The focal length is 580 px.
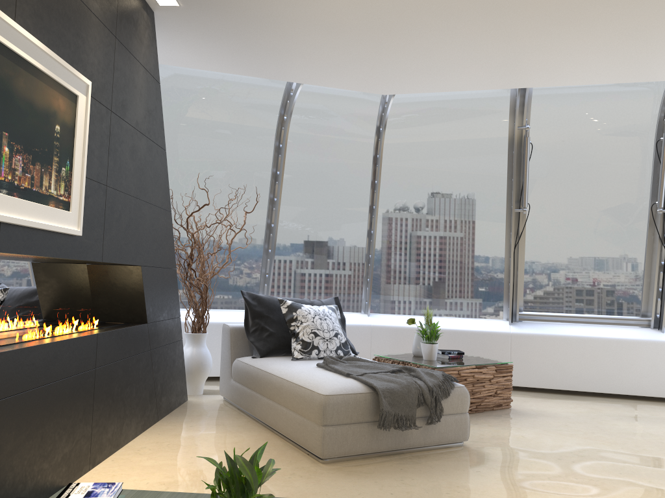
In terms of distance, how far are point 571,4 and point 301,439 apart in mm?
3253

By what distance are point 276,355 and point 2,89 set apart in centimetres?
313

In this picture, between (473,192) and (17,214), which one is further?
(473,192)

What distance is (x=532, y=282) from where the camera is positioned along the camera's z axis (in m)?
6.61

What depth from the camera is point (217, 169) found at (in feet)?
20.6

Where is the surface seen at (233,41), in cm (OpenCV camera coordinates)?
(-75, -158, 438)

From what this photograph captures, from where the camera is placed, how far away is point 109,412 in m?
3.43

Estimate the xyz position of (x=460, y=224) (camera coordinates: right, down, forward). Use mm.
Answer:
(1487, -282, 6675)

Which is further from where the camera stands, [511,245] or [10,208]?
[511,245]

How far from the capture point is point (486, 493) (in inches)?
121

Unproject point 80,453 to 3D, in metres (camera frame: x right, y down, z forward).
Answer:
(-1.34, 1.09, 3.07)

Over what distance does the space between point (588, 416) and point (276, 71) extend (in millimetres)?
4075

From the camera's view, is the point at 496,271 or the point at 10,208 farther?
the point at 496,271

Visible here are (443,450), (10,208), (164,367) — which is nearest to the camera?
(10,208)

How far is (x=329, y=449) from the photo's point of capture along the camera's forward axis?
3457mm

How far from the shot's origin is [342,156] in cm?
663

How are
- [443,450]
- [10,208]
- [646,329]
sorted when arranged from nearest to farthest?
[10,208] → [443,450] → [646,329]

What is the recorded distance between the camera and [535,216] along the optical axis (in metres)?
6.45

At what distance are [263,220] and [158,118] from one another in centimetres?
257

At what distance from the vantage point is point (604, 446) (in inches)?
161

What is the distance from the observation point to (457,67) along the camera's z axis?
15.6 feet

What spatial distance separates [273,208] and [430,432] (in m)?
3.41

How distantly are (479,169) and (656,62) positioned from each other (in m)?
2.25
